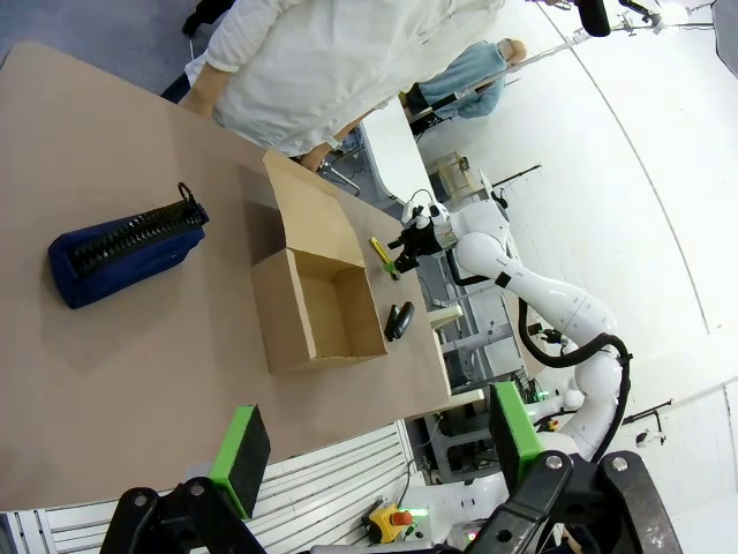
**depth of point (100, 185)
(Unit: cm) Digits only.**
46.3

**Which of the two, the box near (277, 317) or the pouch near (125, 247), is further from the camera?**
box

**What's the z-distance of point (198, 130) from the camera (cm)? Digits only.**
66.6

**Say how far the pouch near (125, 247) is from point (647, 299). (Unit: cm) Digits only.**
431.2

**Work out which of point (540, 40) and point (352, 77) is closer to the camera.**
point (352, 77)

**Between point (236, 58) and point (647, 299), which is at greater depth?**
point (647, 299)

